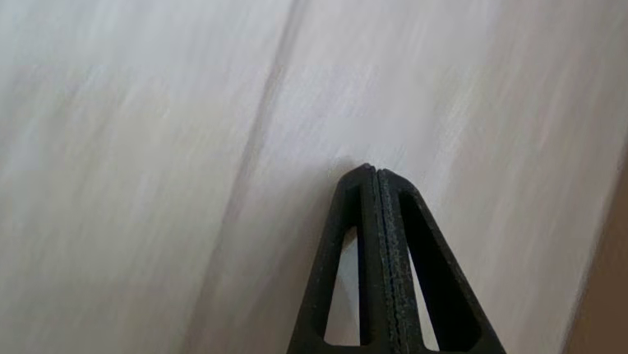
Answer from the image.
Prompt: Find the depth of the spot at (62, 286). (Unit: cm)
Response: 11.7

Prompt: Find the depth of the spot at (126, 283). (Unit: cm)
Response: 12.4

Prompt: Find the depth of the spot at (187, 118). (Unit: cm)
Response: 12.6

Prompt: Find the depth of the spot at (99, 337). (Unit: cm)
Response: 12.2

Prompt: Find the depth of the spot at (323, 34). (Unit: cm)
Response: 13.9

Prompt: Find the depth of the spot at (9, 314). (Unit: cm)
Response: 11.2

